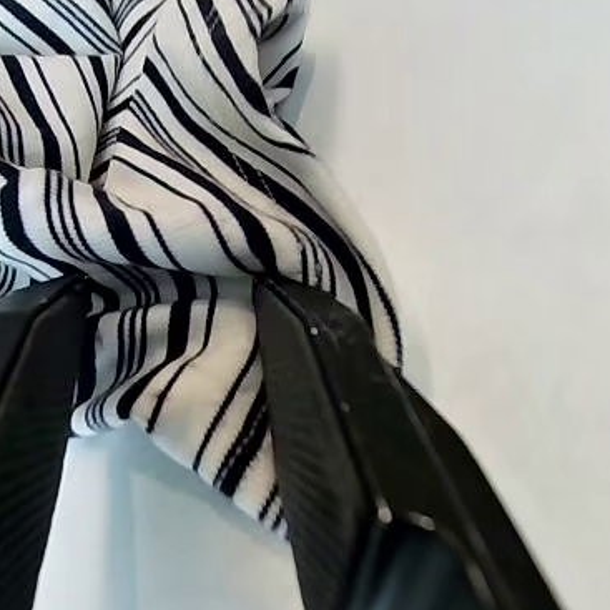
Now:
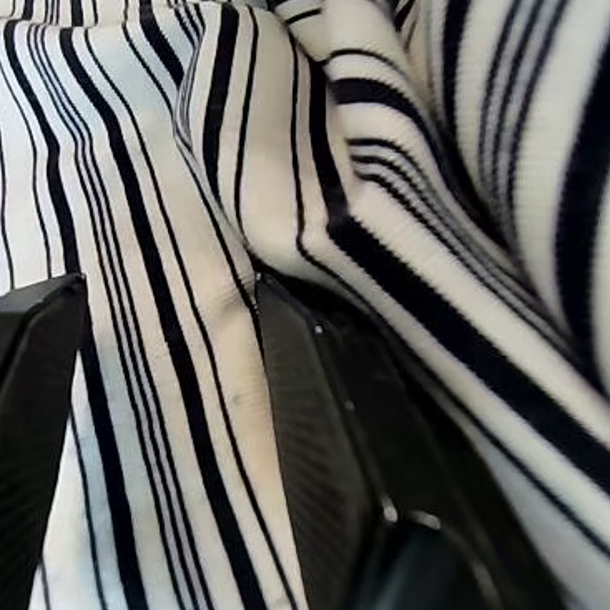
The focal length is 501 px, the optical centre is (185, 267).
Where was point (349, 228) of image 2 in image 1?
moved
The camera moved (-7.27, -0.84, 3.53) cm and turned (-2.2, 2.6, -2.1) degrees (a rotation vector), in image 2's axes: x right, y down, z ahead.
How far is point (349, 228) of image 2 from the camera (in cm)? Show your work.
Same point in image 1: it moved, so can't triangulate
Depth ≈ 7.6 cm
